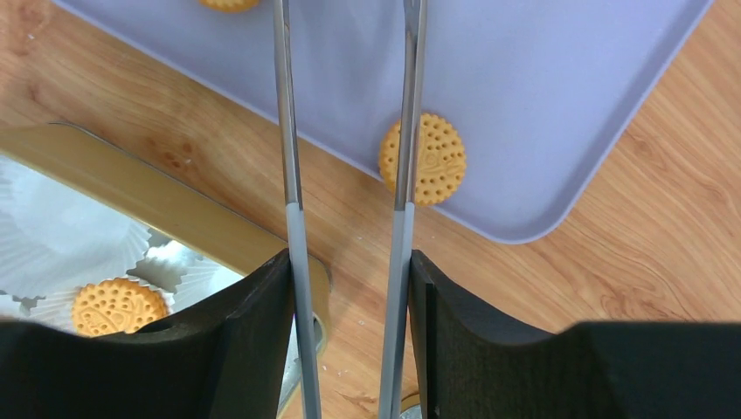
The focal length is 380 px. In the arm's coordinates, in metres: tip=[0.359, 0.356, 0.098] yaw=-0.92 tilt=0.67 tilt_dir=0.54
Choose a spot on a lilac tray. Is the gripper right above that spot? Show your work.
Lilac tray: at (543, 69)
Going straight down, the gripper lands at: (346, 215)
Gap right in the image ≈ 0.108 m
Gap up in the image ≈ 0.081 m
Image right, in the arm's axes = (cos(yaw), sin(yaw)) = (cos(-0.92), sin(-0.92)) = (0.606, -0.796)
Image up, in the arm's axes = (-sin(yaw), cos(yaw)) = (0.796, 0.606)
Move = gap right × image right + gap up × image up = 0.108 × (0.606, -0.796) + 0.081 × (0.796, 0.606) = (0.130, -0.037) m
Goal = tip + move = (0.359, 0.356) + (0.130, -0.037) = (0.489, 0.319) m
Length of the move = √(0.130² + (-0.037)²) = 0.135 m
Lined up (within 0.02 m)? 0.135 ≥ 0.02, so no
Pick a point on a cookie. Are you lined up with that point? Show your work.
Cookie: at (116, 305)
Going straight down, the gripper lands at: (346, 215)
Gap right in the image ≈ -0.125 m
Gap up in the image ≈ -0.044 m
Image right, in the arm's axes = (cos(yaw), sin(yaw)) = (cos(-0.92), sin(-0.92)) = (0.606, -0.796)
Image up, in the arm's axes = (-sin(yaw), cos(yaw)) = (0.796, 0.606)
Move = gap right × image right + gap up × image up = -0.125 × (0.606, -0.796) + (-0.044) × (0.796, 0.606) = (-0.111, 0.073) m
Goal = tip + move = (0.359, 0.356) + (-0.111, 0.073) = (0.248, 0.429) m
Length of the move = √((-0.111)² + 0.073²) = 0.133 m
Lined up (within 0.02 m)? 0.133 ≥ 0.02, so no
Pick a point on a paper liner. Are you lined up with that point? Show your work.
Paper liner: at (50, 313)
Going straight down, the gripper lands at: (346, 215)
Gap right in the image ≈ -0.161 m
Gap up in the image ≈ -0.047 m
Image right, in the arm's axes = (cos(yaw), sin(yaw)) = (cos(-0.92), sin(-0.92)) = (0.606, -0.796)
Image up, in the arm's axes = (-sin(yaw), cos(yaw)) = (0.796, 0.606)
Move = gap right × image right + gap up × image up = -0.161 × (0.606, -0.796) + (-0.047) × (0.796, 0.606) = (-0.135, 0.100) m
Goal = tip + move = (0.359, 0.356) + (-0.135, 0.100) = (0.224, 0.456) m
Length of the move = √((-0.135)² + 0.100²) = 0.168 m
Lined up (within 0.02 m)? 0.168 ≥ 0.02, so no
